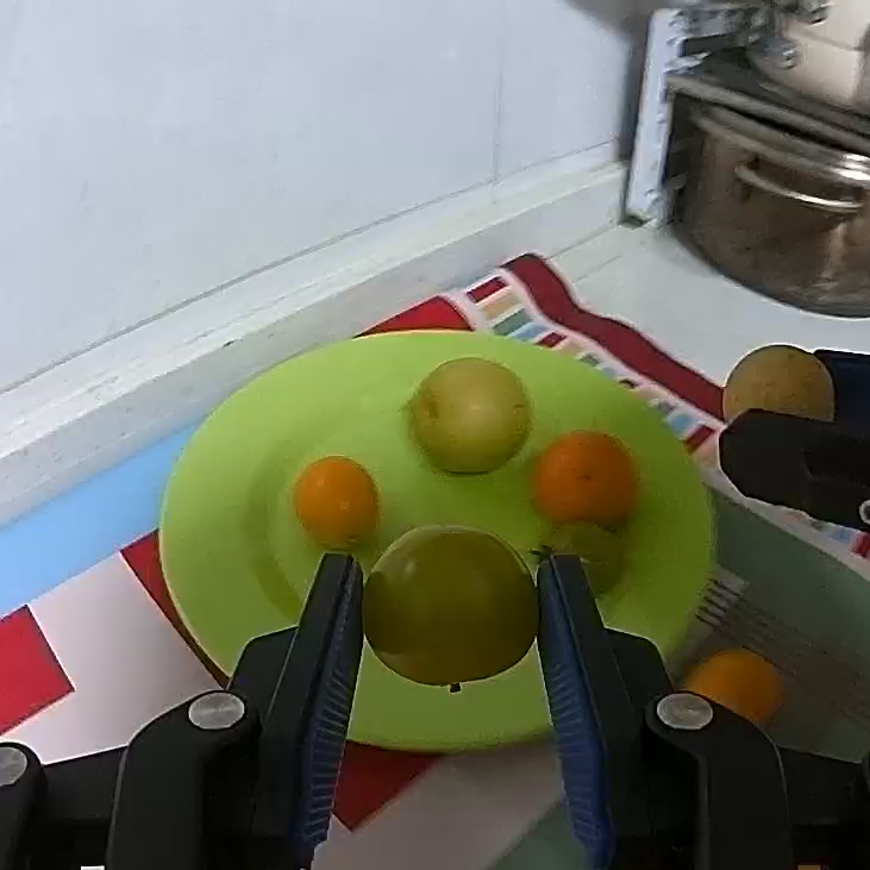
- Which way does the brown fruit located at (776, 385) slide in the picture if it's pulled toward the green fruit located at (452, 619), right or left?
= left
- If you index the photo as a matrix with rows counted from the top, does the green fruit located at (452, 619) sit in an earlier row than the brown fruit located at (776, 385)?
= no
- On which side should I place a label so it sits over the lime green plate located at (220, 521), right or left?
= left
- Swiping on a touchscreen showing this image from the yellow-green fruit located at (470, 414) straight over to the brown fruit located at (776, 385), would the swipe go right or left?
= right
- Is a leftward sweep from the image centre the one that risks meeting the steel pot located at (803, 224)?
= no
